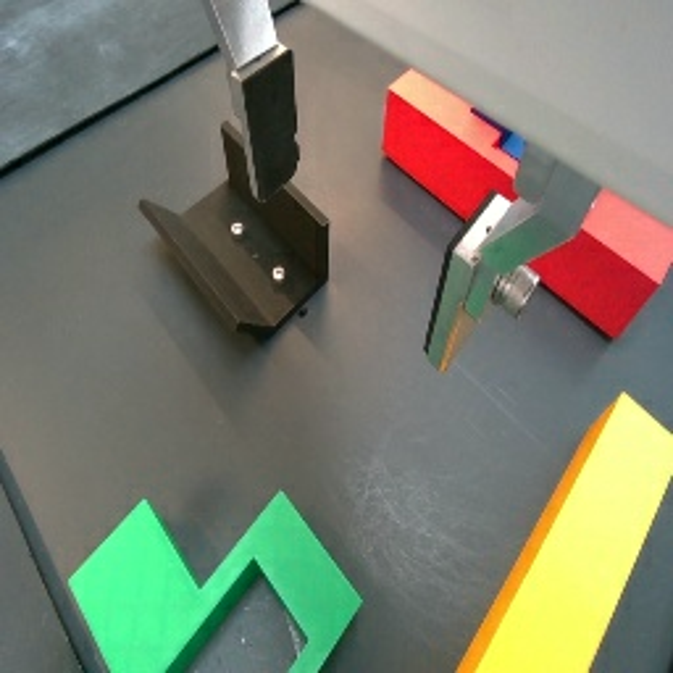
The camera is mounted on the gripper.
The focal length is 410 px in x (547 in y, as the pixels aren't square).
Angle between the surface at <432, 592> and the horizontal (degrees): 0
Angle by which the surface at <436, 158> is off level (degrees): 88
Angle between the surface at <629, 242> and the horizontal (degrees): 1
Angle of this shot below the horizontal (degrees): 56
